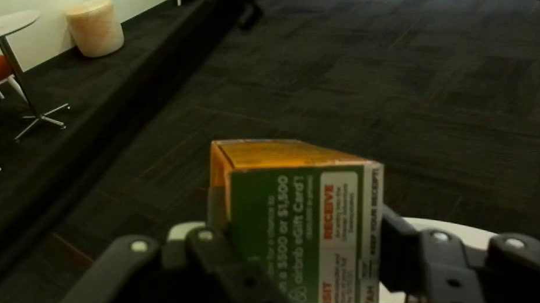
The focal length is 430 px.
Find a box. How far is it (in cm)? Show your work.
Pixel: (304, 188)
Opposite edges: (229, 220), (379, 224)
Span in pixels = sqrt((379 - 229)^2 + (224 - 220)^2) = 150 px
Actual span ≈ 4.8 cm
Depth = focal length * actual span / span in pixels = 430 * 4.8 / 150 = 13.8 cm
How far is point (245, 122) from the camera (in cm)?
252.6
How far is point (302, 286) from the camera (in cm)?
13.9
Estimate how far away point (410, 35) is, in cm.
294.6
